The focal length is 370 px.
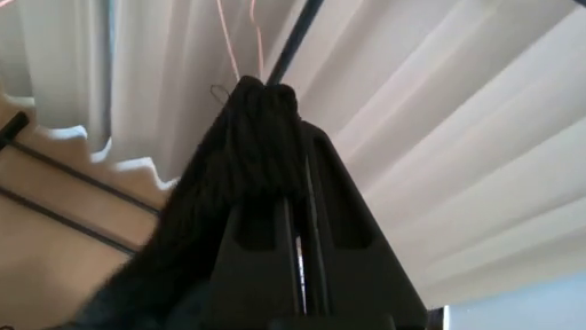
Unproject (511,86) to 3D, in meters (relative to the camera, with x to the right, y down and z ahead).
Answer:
(0.397, -0.144, 0.706)

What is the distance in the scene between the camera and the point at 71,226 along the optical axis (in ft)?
3.862

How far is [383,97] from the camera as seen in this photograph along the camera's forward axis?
2.688ft

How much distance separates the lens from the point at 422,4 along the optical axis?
2.078 feet

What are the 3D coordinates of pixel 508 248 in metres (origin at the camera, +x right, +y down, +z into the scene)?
(0.613, 0.236, 1.121)

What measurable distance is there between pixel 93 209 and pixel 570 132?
1333 millimetres

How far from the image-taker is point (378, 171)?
3.273 feet

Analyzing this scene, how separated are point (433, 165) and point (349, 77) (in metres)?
0.315

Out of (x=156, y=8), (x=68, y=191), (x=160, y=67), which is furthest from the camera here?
(x=68, y=191)

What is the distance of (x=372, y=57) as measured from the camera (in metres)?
0.753

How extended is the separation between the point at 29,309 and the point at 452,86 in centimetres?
125.7

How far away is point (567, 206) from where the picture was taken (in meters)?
0.917

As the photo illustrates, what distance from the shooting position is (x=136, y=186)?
4.406ft

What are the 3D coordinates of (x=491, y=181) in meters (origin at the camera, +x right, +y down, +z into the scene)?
(0.468, 0.039, 0.922)

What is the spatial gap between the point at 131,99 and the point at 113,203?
0.431m

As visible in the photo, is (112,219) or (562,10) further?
(112,219)

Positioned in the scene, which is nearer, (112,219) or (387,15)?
(387,15)

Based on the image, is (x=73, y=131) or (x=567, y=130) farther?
(x=73, y=131)

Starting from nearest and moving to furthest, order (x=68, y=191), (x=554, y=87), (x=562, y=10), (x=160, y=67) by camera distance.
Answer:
(x=562, y=10) < (x=554, y=87) < (x=160, y=67) < (x=68, y=191)

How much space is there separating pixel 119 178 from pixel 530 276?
137.6 centimetres

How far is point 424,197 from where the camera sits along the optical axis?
1053 millimetres

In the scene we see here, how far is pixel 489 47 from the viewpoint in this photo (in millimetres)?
665

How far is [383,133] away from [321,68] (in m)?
0.222
